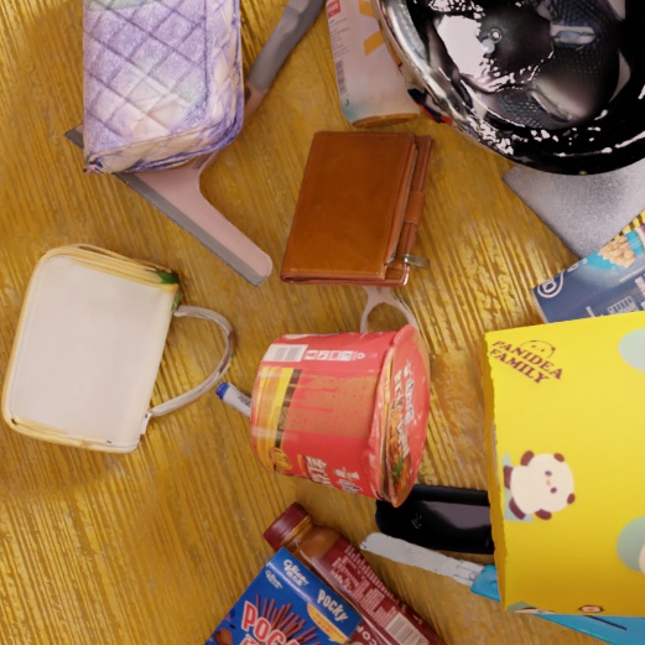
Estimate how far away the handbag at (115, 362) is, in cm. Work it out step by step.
Edge pixels: (18, 317), (227, 369)
Actual span ~ 18.3 cm
Apparent span = sqrt((227 - 18)**2 + (369 - 317)**2) = 215 px
Focal length ~ 1140 px
Depth = focal length * actual span / apparent span = 1140 * 18.3 / 215 = 97.0 cm
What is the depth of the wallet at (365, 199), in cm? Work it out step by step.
Edge pixels: (356, 129), (355, 285)
Actual span ~ 12.3 cm
Apparent span = sqrt((356 - 355)**2 + (285 - 129)**2) = 156 px
Depth = focal length * actual span / apparent span = 1140 * 12.3 / 156 = 89.9 cm
